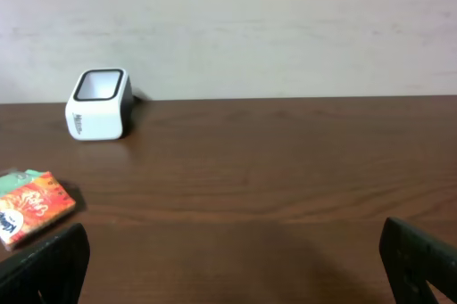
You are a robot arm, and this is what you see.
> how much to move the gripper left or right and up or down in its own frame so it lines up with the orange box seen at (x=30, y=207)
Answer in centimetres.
20.9 cm to the left and 11.5 cm down
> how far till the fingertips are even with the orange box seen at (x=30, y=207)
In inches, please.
6.7 in
